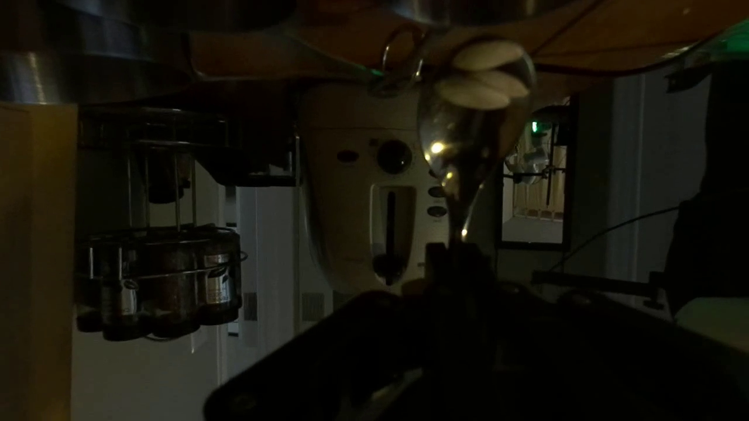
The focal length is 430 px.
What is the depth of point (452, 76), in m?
0.131
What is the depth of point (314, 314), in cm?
179.4
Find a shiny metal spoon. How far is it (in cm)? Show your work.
Position in the image: (477, 92)
Edge pixels: (418, 108), (506, 155)
Span in pixels = √((506 - 418)² + (155 - 108)²) = 100 px
Physical span ≈ 3.2 cm
Depth = focal length · physical span / span in pixels = 430 · 3.2 / 100 = 13.8 cm
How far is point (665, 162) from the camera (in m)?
1.906
